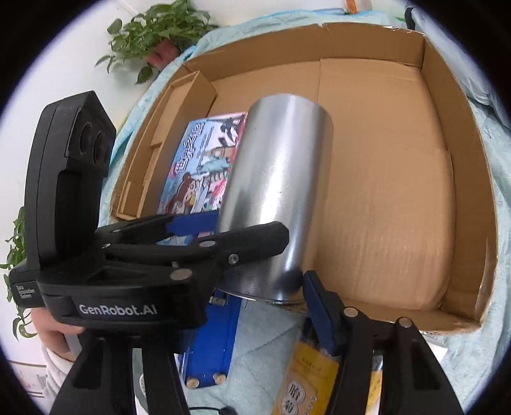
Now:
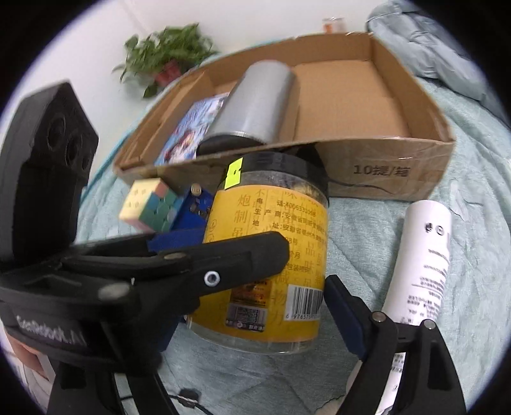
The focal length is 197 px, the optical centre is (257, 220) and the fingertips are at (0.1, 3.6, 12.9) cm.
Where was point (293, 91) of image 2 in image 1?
[325, 141]
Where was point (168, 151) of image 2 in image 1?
[168, 205]
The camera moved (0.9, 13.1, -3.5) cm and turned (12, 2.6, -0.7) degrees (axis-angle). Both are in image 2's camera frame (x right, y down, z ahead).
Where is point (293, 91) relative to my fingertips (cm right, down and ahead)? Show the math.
In image 1: (325, 141)
Lens distortion: too large to triangulate
Estimated depth ≈ 19.3 cm
Right of the camera ≈ 4.2 cm
Down from the camera ≈ -15.3 cm
From the fingertips = (right, down, depth) - fingertips = (4.2, -15.3, 19.3) - (0.1, 3.6, 12.9) = (4.1, -18.9, 6.4) cm
Is that point where the fingertips would close? no
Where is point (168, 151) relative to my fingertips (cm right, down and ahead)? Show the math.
In image 1: (168, 205)
Lens distortion: too large to triangulate
Estimated depth ≈ 26.0 cm
Right of the camera ≈ -13.4 cm
Down from the camera ≈ -10.4 cm
From the fingertips = (right, down, depth) - fingertips = (-13.4, -10.4, 26.0) - (0.1, 3.6, 12.9) = (-13.5, -14.0, 13.1) cm
Is that point where the fingertips would close? no
